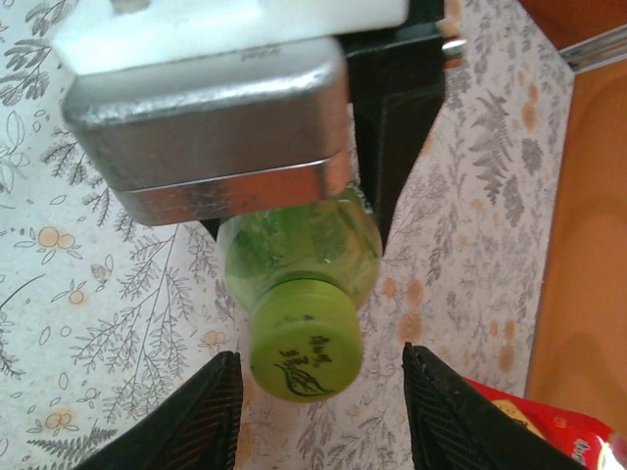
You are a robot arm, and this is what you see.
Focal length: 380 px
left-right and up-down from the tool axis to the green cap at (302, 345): left: 5 mm; up: 8 mm
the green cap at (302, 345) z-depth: 91 mm
